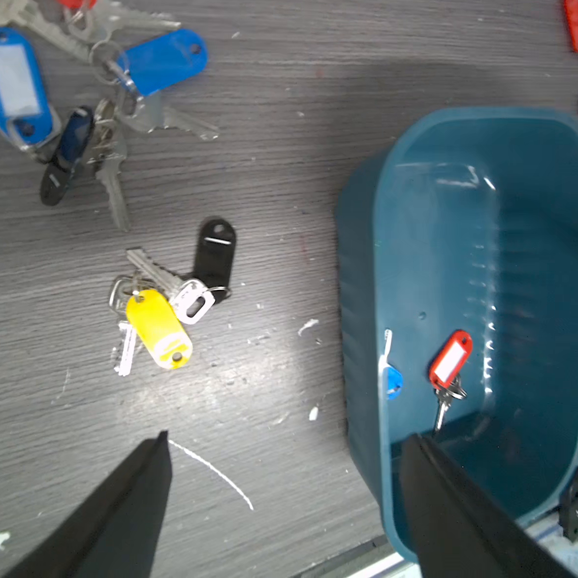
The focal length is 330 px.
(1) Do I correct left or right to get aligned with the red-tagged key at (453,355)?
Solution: Right.
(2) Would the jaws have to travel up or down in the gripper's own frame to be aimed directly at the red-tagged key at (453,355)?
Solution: Down.
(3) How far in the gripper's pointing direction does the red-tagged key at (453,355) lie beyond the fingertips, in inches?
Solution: Around 5.5in.
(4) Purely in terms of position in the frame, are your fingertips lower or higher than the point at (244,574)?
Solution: Higher.
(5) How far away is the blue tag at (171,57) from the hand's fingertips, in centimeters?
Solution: Around 18.4cm.
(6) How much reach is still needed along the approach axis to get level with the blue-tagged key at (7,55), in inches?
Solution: Around 4.6in.
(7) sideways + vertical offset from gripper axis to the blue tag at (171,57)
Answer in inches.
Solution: 2.2in to the left / 4.1in up.
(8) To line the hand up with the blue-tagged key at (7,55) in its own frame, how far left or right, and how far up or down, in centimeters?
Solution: 12.5cm to the left / 10.3cm up.
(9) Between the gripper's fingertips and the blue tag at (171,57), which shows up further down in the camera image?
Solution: The gripper's fingertips.
